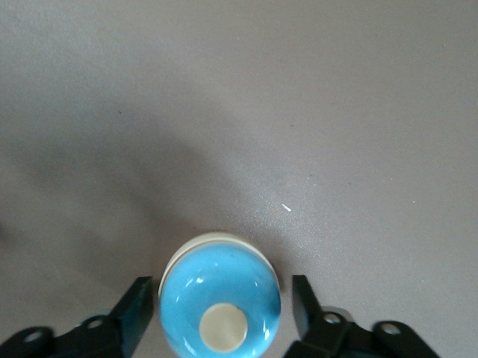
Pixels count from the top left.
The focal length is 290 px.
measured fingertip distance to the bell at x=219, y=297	0.041 m
